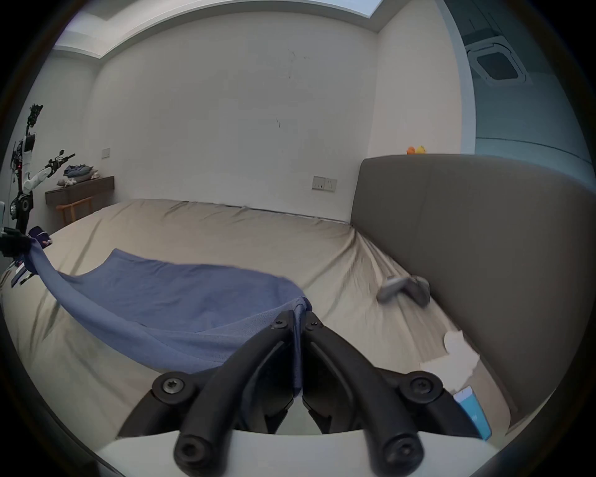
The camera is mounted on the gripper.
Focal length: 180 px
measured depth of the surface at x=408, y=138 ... 69.9 centimetres
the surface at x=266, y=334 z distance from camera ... 8.0 centimetres
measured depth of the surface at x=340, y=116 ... 105.8 centimetres
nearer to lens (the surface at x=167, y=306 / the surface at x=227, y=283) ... The surface at x=167, y=306
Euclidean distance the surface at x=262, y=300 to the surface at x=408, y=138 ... 98.2 centimetres
